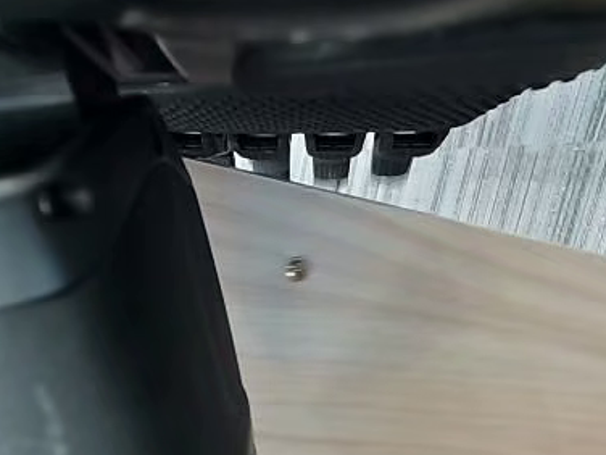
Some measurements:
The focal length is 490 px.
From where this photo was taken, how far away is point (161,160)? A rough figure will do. 0.06 metres
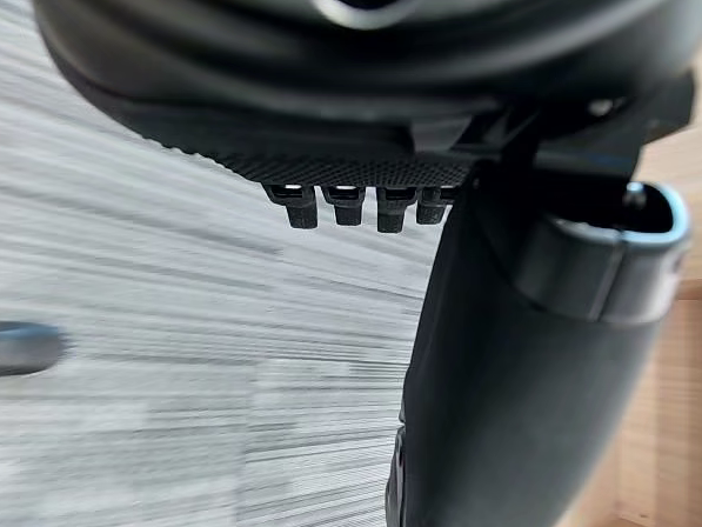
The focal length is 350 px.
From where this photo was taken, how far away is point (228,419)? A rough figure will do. 0.61 metres
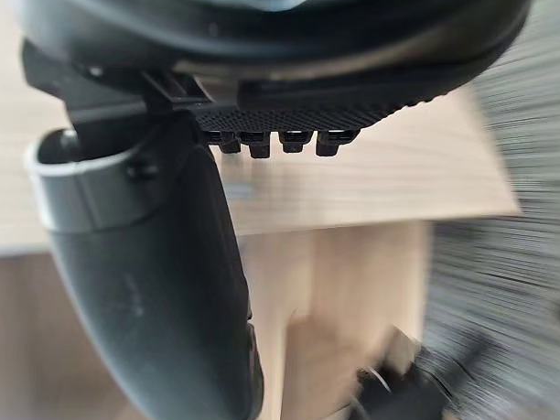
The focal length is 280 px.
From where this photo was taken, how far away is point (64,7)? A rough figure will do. 0.04 metres
